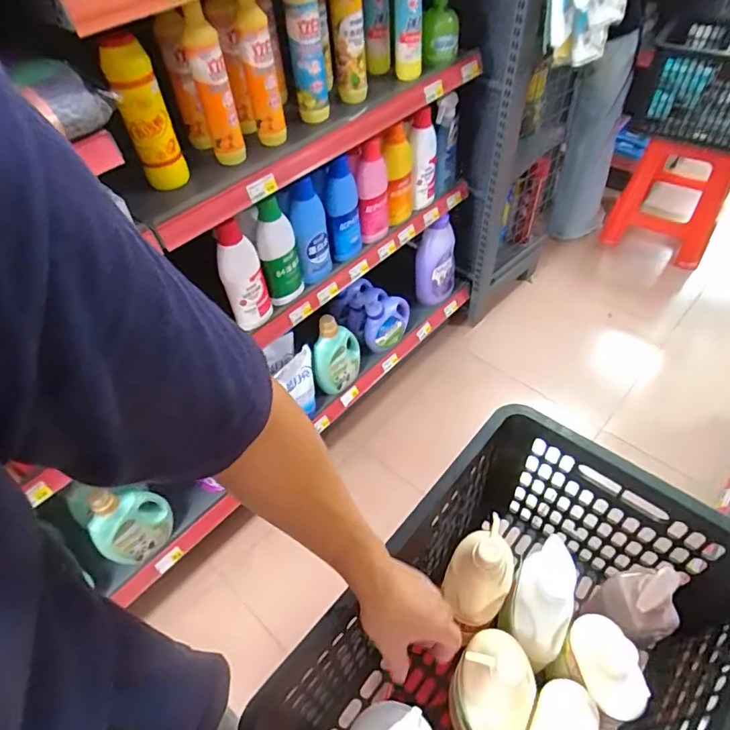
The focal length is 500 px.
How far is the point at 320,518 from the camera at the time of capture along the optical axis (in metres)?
0.396

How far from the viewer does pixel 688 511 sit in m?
0.570

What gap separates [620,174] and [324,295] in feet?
6.118

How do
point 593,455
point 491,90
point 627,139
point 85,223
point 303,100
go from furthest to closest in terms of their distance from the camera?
point 627,139
point 491,90
point 303,100
point 593,455
point 85,223

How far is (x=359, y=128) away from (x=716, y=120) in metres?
1.271

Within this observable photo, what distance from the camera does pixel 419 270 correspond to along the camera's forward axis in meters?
1.526

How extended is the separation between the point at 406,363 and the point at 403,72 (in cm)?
92.7

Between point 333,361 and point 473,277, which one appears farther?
point 473,277

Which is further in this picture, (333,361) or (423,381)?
(423,381)

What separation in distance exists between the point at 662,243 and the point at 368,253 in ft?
4.637

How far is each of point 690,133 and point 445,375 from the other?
1.091 meters

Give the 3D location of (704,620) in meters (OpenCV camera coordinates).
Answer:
(0.424, 0.320, 0.627)

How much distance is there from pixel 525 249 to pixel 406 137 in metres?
0.781

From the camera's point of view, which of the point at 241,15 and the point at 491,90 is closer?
the point at 241,15

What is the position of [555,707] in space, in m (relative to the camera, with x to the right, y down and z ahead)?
(0.199, 0.356, 0.522)

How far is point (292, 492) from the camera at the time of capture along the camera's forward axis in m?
0.381

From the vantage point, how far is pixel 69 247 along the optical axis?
0.171m

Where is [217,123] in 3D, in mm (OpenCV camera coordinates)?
(-245, -400, 830)

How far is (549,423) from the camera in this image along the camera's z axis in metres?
0.637

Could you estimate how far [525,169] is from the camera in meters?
1.557

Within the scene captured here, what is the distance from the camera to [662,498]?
0.584 metres

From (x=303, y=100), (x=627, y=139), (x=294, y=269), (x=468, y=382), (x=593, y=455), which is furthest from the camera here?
(x=627, y=139)

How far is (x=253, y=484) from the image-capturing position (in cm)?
37.8
